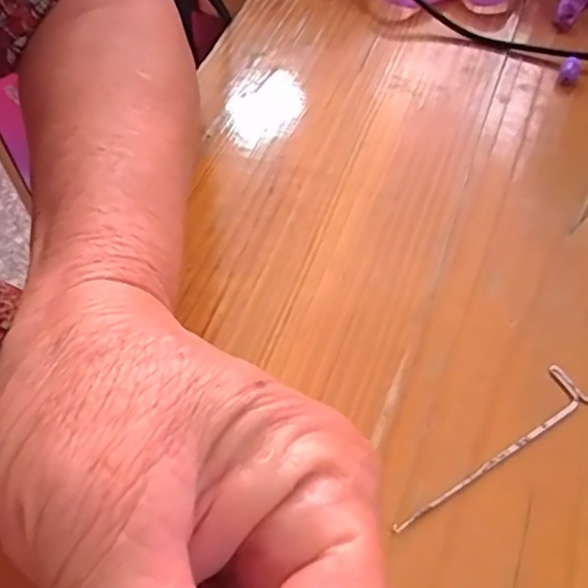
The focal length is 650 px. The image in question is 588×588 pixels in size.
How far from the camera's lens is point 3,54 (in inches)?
9.83

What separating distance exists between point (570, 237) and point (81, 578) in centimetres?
21.7

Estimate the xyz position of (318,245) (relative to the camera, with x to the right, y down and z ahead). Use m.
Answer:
(0.009, -0.019, 0.253)

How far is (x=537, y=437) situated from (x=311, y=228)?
111 mm

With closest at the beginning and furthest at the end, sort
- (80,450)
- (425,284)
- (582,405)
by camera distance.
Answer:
(80,450) < (582,405) < (425,284)

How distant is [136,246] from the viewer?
0.169 metres

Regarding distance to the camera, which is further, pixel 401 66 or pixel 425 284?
pixel 401 66

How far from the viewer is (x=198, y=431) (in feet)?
0.374

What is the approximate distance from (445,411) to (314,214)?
9.3cm

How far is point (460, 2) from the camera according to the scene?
338 mm

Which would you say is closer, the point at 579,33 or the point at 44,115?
the point at 44,115

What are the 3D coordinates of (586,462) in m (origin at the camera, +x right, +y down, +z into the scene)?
(0.090, 0.051, 0.205)

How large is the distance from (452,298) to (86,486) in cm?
16.3

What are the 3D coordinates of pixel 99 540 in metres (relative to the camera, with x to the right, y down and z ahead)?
(-0.030, 0.038, 0.102)

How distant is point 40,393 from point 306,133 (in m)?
0.198

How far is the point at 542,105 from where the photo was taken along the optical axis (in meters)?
0.292

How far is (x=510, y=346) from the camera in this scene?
0.748ft

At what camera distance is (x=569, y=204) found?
26.2 centimetres

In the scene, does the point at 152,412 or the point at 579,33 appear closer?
the point at 152,412

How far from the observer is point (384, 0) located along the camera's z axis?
332mm

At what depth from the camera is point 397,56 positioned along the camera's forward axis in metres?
0.315

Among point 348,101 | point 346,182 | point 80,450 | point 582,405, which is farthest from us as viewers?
point 348,101

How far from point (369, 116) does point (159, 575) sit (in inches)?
9.27
